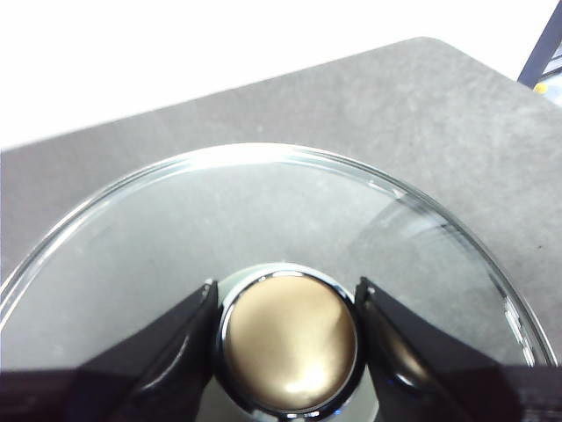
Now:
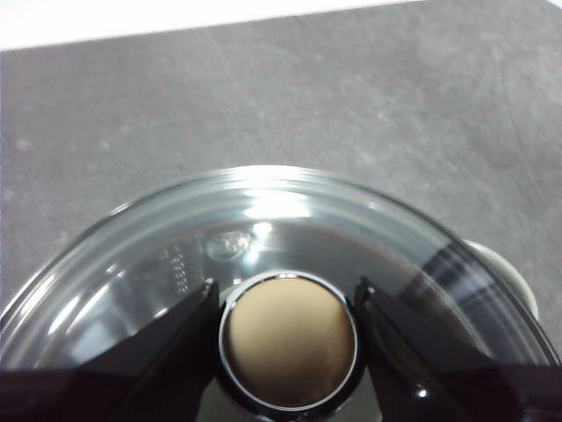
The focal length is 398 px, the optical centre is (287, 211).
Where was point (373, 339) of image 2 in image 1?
on the gripper
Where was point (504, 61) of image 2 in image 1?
[418, 112]
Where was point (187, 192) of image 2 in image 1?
hidden
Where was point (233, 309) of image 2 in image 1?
moved
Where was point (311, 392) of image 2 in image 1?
moved
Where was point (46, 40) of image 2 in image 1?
[1, 146]
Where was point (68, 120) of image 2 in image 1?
[39, 229]
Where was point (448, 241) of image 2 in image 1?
hidden
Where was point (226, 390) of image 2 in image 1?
on the gripper
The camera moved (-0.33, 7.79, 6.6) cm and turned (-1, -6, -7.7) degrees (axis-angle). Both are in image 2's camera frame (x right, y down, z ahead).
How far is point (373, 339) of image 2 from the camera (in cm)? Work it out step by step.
Same point in image 1: it moves with the camera, so can't triangulate
Depth by eye ~ 10.9 cm
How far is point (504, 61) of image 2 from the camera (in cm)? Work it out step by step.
Same point in image 1: (418, 112)
Lens distortion: small
Without the rotation = (418, 112) rotated by (1, 6, 7.7) degrees = (480, 122)
Disparity in y = 122 - 61 = 61 px
Pixels from centre = 122 - 211 = -89 px
Depth = (focal length * move down - pixels from centre * move ahead) / disparity = (398 * 7.79 - (-89) * 6.6) / 61 = (3100.42 - (-587.4)) / 61 = 3687.82 / 61 = 60.5 cm
